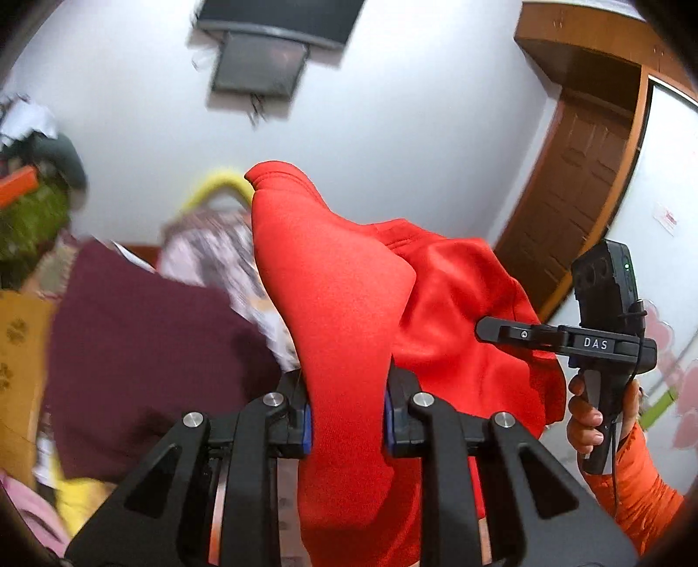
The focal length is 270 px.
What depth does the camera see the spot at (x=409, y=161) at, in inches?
54.5 inches

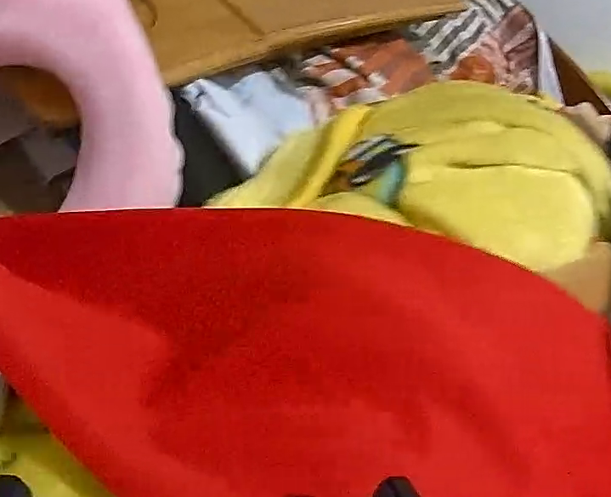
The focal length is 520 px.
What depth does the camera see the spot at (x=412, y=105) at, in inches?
9.7 inches

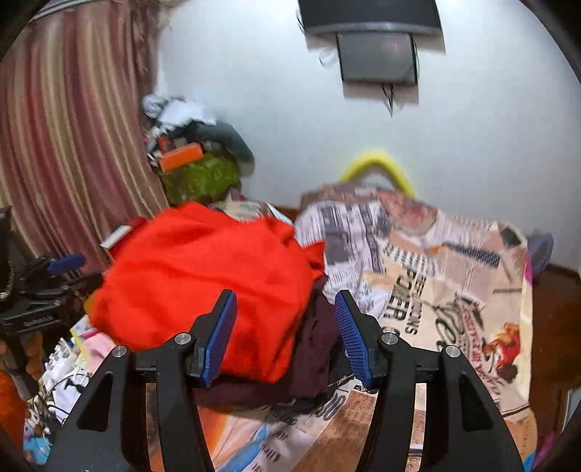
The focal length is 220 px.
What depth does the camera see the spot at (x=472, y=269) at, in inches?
15.9 inches

